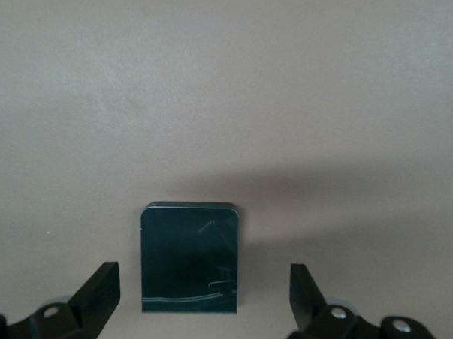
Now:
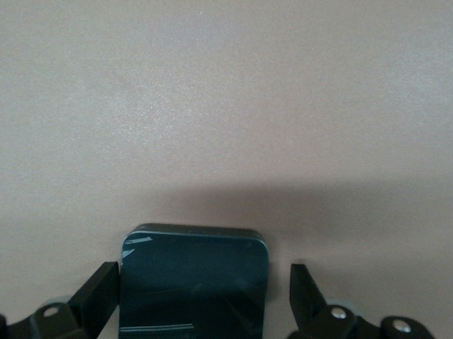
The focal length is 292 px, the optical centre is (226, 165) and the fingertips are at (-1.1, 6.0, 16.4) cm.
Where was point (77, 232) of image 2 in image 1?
[106, 210]
